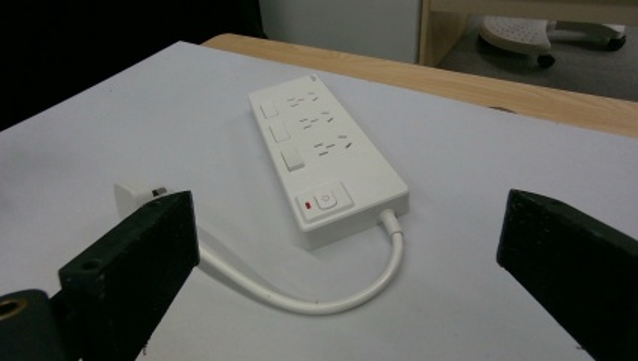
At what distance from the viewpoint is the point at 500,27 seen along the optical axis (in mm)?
1577

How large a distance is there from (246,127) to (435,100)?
0.213 metres

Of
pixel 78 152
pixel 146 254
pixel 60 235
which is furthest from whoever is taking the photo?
pixel 78 152

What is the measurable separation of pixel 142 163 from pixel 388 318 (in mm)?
297

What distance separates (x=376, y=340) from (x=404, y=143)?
18.3cm

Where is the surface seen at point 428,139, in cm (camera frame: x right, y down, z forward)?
(10.5, -3.9, 31.3)

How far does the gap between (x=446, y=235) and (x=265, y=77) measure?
0.327m

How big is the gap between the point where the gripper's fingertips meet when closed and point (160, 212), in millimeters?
58

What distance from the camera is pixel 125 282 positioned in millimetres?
64

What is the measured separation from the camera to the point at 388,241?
0.785 feet

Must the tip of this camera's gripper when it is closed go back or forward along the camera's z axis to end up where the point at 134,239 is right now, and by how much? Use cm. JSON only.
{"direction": "back", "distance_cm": 4.5}

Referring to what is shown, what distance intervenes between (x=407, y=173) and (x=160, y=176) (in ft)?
0.793

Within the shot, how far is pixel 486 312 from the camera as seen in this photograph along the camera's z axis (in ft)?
0.637

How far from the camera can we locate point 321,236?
236 millimetres

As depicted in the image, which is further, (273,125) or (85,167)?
(85,167)

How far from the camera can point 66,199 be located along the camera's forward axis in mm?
328

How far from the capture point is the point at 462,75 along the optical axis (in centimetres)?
42.1

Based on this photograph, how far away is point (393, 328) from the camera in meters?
0.195

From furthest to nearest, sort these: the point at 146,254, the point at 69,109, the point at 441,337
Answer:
1. the point at 69,109
2. the point at 441,337
3. the point at 146,254

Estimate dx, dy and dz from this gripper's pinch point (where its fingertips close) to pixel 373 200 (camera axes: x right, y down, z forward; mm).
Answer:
(31, 8, 124)

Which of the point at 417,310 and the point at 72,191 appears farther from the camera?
the point at 72,191

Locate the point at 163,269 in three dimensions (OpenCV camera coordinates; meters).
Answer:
(-0.036, 0.021, 0.075)

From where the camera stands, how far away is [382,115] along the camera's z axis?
0.350m

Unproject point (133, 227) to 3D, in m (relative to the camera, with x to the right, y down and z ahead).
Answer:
(-0.041, 0.011, 0.072)

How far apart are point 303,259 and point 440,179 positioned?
0.434ft

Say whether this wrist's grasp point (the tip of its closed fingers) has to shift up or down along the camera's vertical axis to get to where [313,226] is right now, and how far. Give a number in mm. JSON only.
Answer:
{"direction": "down", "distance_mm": 26}
